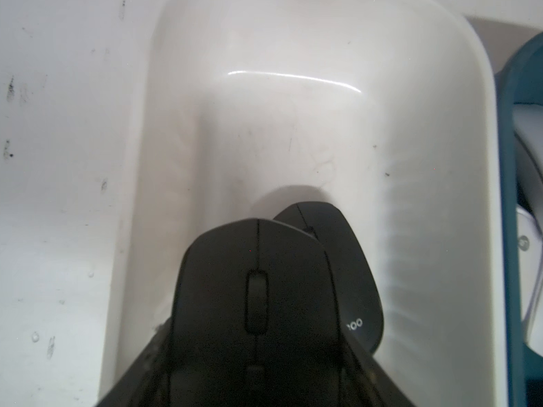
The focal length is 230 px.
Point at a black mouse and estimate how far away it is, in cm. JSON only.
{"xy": [255, 298], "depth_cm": 7.2}
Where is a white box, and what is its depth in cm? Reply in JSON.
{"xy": [423, 173], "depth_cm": 13.8}
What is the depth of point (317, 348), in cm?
7.1
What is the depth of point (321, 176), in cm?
16.4
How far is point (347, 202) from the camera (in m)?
0.165
